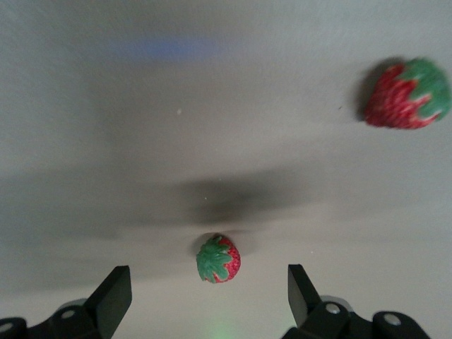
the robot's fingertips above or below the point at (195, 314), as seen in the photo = above
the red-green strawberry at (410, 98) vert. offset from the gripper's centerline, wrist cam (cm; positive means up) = 9.6
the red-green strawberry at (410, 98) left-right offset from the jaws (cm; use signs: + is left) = -8.9
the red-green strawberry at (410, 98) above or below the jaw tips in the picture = above
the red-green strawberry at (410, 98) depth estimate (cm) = 11.7
